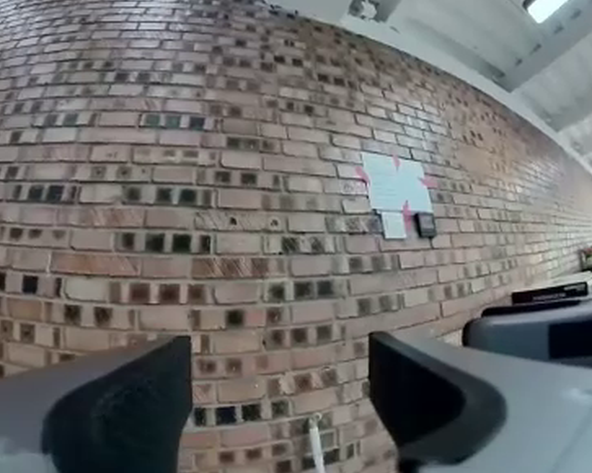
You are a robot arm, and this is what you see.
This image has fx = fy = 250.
Q1. farther from camera: the spot at [459, 247] than the spot at [162, 186]?
A1. Yes.

Q2. whats closer to the camera the spot at [305, 402] or the spot at [406, 103]
A2. The spot at [305, 402].

Q3. The spot at [468, 181] is less than 52 centimetres from camera, true?
A3. No.

